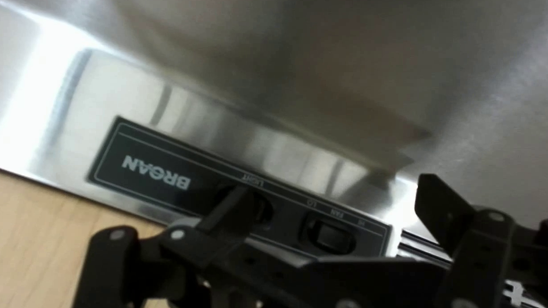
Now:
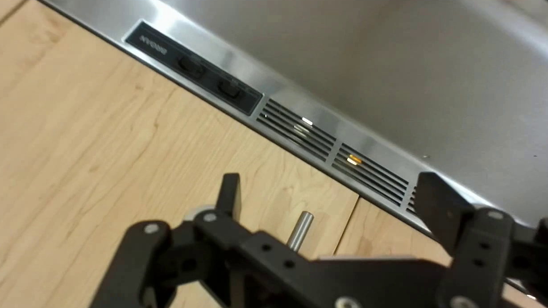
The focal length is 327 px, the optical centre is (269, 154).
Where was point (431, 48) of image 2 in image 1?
out of view
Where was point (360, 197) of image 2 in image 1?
out of view
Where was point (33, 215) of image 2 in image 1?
out of view
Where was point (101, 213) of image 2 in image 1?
out of view
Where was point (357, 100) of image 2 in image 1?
out of view
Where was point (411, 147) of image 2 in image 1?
out of view
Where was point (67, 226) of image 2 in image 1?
out of view
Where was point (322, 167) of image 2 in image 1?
out of view
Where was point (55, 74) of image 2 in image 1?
out of view
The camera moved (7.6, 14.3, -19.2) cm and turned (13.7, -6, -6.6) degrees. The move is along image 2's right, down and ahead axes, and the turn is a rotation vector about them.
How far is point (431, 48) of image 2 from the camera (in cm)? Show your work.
Same point in image 1: out of view, so can't triangulate
Depth ≈ 26.8 cm
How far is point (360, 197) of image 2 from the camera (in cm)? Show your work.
Same point in image 1: out of view, so can't triangulate
Depth ≈ 33.1 cm
